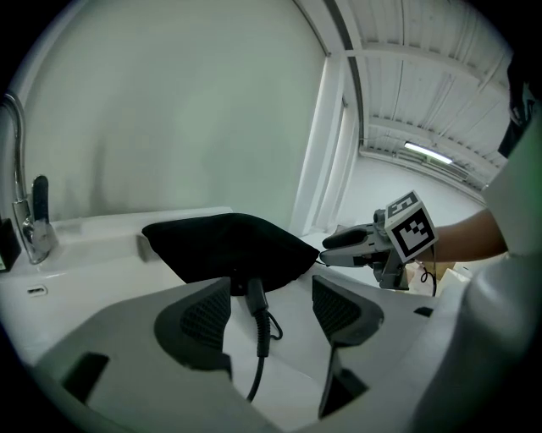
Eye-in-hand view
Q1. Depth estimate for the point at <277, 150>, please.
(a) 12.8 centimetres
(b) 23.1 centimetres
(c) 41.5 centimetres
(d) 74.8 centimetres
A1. (d) 74.8 centimetres

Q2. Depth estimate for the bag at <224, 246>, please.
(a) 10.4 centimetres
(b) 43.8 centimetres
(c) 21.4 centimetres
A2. (c) 21.4 centimetres

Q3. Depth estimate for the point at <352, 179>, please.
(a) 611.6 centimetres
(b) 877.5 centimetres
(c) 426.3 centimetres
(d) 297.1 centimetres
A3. (d) 297.1 centimetres

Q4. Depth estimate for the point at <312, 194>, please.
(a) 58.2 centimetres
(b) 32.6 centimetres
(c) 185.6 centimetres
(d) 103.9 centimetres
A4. (d) 103.9 centimetres

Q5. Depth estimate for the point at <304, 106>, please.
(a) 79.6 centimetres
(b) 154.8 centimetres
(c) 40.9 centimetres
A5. (a) 79.6 centimetres

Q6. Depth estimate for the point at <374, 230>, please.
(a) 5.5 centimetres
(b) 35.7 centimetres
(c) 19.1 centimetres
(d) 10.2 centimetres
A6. (c) 19.1 centimetres

